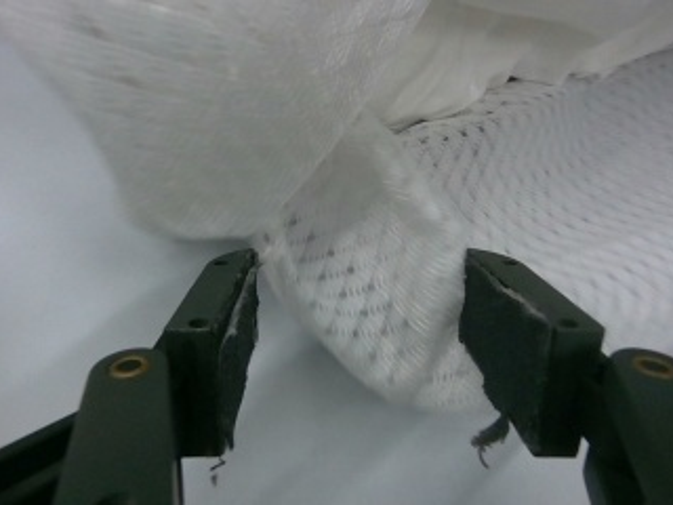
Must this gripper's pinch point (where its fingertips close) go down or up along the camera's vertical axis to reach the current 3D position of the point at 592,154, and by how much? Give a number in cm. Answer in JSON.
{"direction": "up", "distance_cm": 4.3}

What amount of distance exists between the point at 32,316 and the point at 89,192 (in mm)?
45

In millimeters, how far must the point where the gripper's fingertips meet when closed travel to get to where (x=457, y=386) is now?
33

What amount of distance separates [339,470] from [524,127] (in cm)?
13.2

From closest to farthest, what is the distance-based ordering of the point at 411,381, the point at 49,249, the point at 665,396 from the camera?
1. the point at 665,396
2. the point at 411,381
3. the point at 49,249

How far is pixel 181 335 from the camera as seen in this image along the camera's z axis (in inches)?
2.88

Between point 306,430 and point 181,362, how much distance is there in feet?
0.200

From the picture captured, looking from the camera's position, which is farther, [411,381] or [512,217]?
[512,217]

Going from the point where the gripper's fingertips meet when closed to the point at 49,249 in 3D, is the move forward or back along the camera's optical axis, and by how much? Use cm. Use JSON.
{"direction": "forward", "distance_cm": 3.0}

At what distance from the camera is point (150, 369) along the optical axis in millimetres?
67

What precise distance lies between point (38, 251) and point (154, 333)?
0.162 ft

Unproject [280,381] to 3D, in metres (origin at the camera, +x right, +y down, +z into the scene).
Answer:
(-0.016, 0.037, 0.129)

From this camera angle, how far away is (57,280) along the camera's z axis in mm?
140

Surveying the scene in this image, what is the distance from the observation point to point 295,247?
11.7cm

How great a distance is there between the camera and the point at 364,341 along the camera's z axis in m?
0.103

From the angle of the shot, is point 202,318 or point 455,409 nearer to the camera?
point 202,318

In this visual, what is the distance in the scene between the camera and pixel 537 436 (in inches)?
2.91

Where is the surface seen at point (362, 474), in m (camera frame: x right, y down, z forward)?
(0.007, 0.058, 0.120)

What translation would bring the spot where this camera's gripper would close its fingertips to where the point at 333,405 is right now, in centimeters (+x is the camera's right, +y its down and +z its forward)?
(-0.7, 3.5, 1.3)

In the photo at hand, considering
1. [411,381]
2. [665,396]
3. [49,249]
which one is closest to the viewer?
[665,396]

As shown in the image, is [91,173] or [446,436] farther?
[91,173]

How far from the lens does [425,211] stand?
11.3 cm

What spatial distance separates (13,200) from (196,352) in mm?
121

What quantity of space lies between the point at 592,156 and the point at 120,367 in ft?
0.554

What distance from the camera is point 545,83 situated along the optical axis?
177 mm

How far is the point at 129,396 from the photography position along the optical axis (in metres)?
0.061

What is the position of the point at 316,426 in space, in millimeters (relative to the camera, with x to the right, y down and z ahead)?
(-6, 47, 124)
